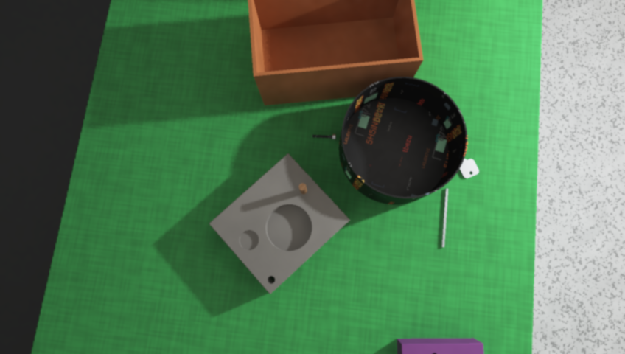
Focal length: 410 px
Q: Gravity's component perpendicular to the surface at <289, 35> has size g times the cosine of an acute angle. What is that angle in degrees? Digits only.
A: 0
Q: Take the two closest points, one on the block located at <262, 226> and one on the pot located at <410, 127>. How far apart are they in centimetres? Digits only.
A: 3.1
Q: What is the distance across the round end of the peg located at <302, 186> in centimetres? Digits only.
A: 0.7
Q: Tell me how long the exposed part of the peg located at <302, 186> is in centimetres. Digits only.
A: 2.8
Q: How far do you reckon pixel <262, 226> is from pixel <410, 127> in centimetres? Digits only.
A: 19.5
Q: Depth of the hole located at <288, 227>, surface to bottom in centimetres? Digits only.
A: 1.1
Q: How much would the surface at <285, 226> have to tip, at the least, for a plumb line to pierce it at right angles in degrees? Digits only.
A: 0
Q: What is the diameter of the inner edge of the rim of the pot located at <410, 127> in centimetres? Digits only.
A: 11.9
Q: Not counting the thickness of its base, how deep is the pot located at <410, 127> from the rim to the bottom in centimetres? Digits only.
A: 5.5
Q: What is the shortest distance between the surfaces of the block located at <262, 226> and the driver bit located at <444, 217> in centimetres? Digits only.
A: 10.0
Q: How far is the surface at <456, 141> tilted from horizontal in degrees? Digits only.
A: 90
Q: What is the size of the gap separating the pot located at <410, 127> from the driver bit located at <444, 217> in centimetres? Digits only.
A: 0.9
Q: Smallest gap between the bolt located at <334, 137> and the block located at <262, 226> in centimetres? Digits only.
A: 3.4
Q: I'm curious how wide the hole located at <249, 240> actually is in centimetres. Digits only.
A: 2.0
